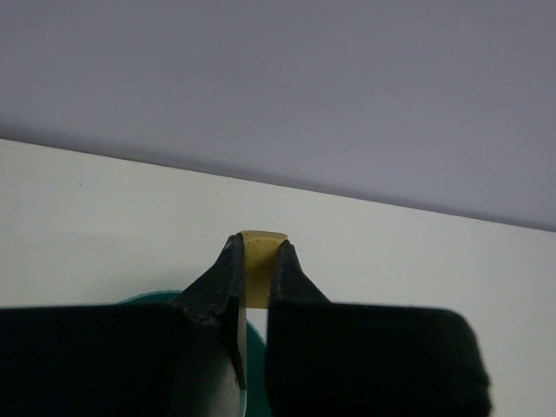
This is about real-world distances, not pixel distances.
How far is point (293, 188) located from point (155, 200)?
0.160 m

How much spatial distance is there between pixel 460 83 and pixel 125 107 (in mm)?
279

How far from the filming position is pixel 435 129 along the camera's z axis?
0.328 meters

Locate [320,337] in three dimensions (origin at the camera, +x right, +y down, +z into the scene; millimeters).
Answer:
(4, 12, 32)

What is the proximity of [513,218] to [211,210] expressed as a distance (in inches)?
19.36

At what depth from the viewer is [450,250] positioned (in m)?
0.485

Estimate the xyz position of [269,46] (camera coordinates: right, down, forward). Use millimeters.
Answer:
(-6, -114, 235)

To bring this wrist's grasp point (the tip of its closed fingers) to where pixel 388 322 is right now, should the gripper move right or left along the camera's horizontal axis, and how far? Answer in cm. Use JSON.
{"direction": "right", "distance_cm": 1.7}

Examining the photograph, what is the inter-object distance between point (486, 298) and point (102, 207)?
1.650 feet

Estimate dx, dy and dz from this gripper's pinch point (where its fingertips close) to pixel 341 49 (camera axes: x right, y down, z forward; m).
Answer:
(0.051, -0.131, 0.090)

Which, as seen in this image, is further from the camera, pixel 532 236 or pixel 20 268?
pixel 532 236

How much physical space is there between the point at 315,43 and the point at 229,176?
204 millimetres

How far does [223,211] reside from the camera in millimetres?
368

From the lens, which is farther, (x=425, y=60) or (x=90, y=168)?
(x=90, y=168)

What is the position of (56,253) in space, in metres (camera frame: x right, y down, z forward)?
(-0.191, 0.036, 0.292)

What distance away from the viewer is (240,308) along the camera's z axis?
0.087 m

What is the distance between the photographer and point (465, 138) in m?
0.343

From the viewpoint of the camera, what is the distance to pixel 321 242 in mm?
403

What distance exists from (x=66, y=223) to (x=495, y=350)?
0.530 m

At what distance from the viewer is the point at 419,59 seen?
0.816 ft

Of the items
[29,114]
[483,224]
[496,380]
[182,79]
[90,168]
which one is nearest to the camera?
[496,380]

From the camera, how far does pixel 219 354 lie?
60 mm

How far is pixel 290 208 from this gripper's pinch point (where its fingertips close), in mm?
255

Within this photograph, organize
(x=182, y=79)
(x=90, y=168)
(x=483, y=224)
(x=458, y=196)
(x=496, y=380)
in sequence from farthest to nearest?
(x=483, y=224) → (x=458, y=196) → (x=90, y=168) → (x=182, y=79) → (x=496, y=380)

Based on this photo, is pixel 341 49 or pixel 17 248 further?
pixel 17 248

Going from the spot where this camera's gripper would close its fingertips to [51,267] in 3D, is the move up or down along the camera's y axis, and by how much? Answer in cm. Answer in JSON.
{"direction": "down", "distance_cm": 3.0}

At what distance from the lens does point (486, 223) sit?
1.783ft
